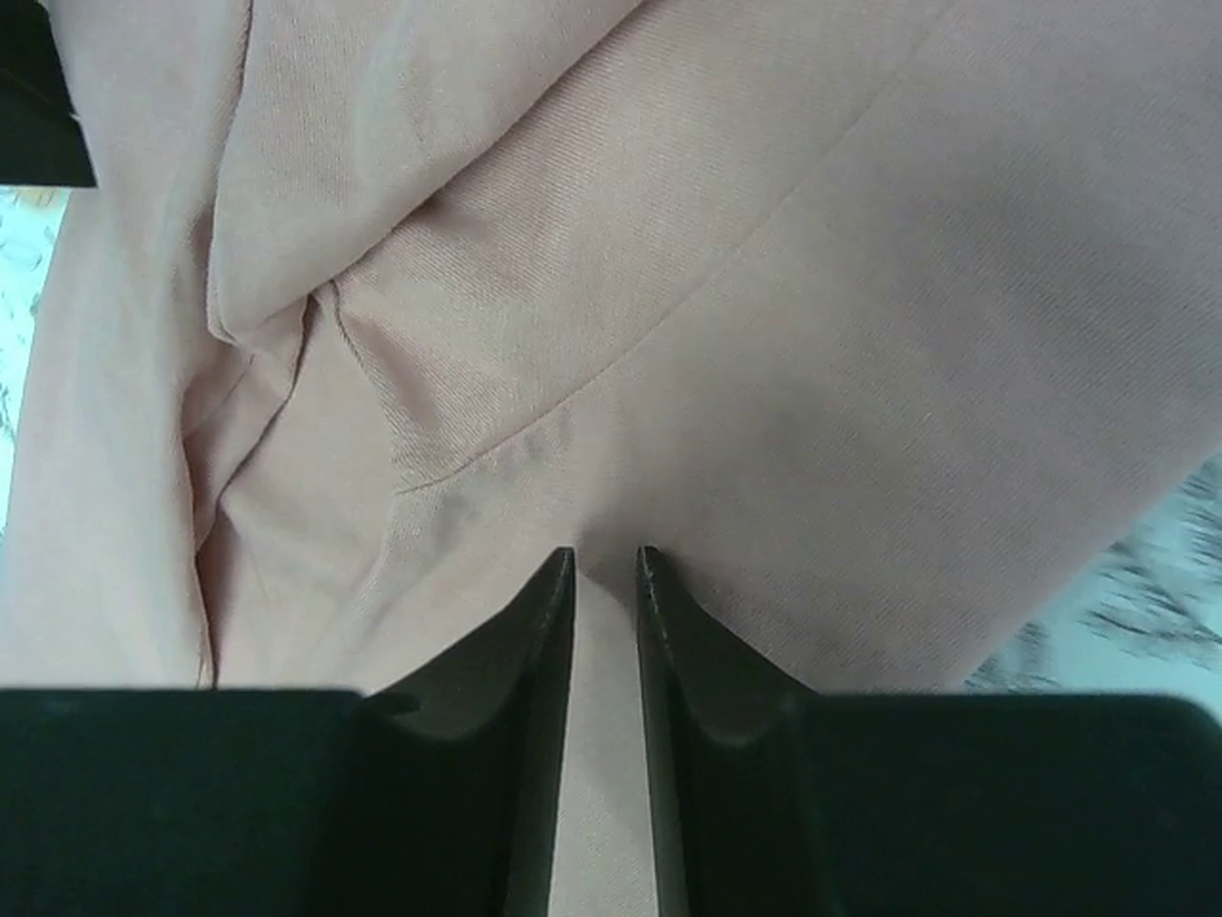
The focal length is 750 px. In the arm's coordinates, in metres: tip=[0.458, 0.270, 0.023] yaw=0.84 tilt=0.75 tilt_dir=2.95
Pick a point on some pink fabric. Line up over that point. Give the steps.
Pink fabric: at (821, 297)
Going straight down, the gripper lands at: (622, 550)
Error right in the image ~ 0.038 m
Error up in the image ~ 0.052 m
Image right, in the arm's axes = (cos(yaw), sin(yaw)) = (cos(0.84), sin(0.84)) = (0.667, 0.745)
Image up, in the arm's axes = (-sin(yaw), cos(yaw)) = (-0.745, 0.667)
Move = error right * image right + error up * image up = 0.038 * (0.667, 0.745) + 0.052 * (-0.745, 0.667) = (-0.013, 0.063) m
New position = tip + move = (0.458, 0.270) + (-0.013, 0.063) = (0.445, 0.333) m
Length of the move = sqrt((-0.013)**2 + 0.063**2) = 0.064 m
Lined up already (within 0.02 m)? 0.064 >= 0.02, so no
